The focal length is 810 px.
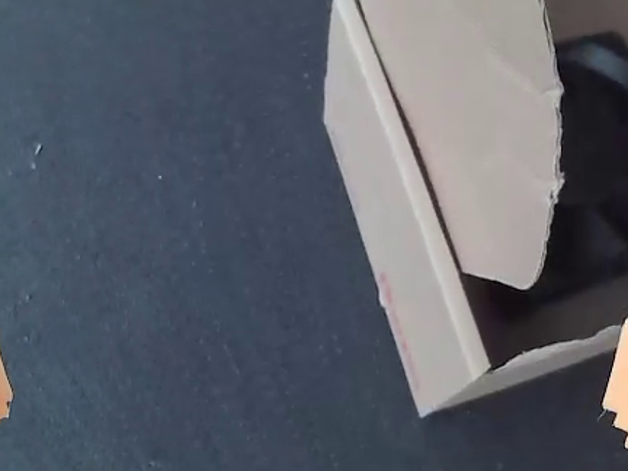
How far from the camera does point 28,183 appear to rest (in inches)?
12.51

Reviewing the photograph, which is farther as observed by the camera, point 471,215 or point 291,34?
point 291,34

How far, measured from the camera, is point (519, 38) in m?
0.175

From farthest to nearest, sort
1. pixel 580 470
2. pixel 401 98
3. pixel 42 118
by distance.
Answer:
pixel 42 118, pixel 580 470, pixel 401 98

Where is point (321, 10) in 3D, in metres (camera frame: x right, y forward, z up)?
(0.004, 0.352, 0.101)

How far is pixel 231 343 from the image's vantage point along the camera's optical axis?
30.1 cm

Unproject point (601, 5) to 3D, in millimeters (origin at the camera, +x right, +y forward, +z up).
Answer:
(114, 289, 90)

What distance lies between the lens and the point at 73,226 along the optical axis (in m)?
0.313

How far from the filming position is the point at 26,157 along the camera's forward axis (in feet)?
1.056

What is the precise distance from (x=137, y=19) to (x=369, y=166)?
146 mm

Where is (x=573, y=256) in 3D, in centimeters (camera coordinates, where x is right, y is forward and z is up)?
(9.7, 28.9, -0.8)

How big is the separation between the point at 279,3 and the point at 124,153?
0.324 feet

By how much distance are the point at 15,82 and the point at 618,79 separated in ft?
0.840

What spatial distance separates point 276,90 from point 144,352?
0.404ft

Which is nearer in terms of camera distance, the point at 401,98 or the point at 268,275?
the point at 401,98

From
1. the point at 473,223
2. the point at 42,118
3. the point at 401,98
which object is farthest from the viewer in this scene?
the point at 42,118

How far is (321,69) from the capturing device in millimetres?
341

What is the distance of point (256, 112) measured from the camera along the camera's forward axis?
333 millimetres

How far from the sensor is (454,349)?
223 millimetres

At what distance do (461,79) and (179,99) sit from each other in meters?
0.163

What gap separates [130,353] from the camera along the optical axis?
297mm

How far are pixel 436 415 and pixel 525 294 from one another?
0.057 metres

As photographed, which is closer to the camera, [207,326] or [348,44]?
[348,44]
